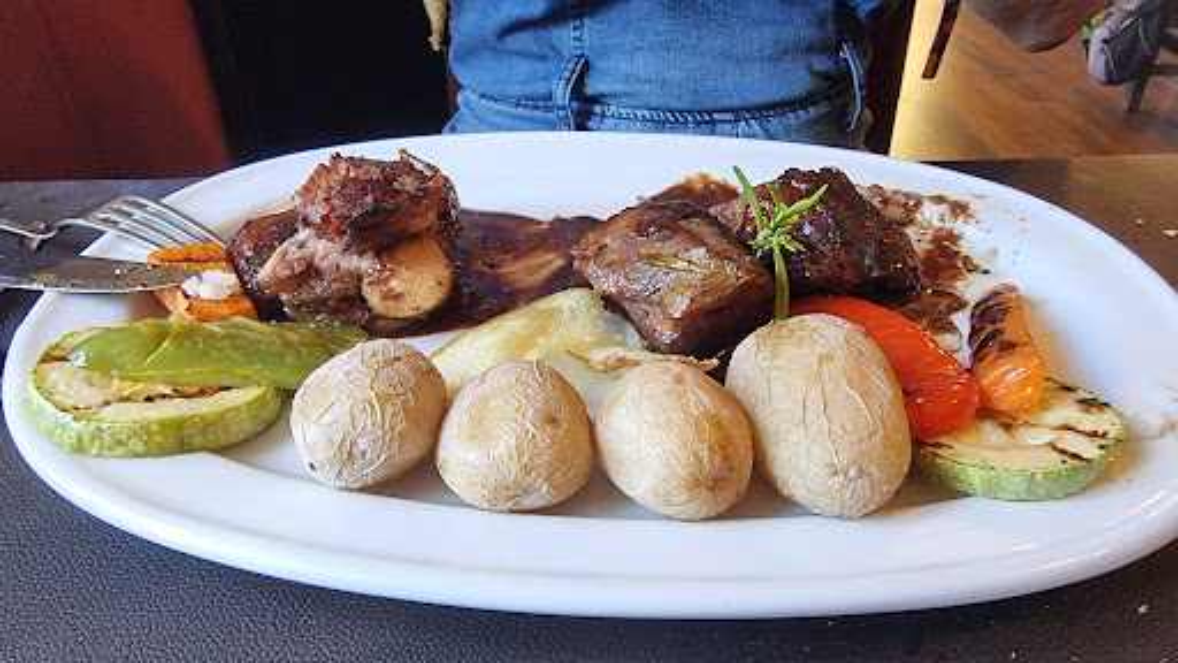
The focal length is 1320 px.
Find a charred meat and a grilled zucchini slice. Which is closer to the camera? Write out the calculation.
Charred meat: pixel (357, 245), depth ≈ 45.5 cm
Grilled zucchini slice: pixel (139, 410), depth ≈ 38.2 cm
Depths: 38.2 < 45.5
Closer: grilled zucchini slice
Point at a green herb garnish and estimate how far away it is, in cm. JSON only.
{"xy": [776, 235], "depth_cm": 42.1}
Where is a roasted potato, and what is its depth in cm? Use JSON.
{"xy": [822, 413], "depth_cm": 35.3}
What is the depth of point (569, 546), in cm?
34.8
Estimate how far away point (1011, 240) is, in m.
0.491
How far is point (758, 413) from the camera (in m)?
0.364
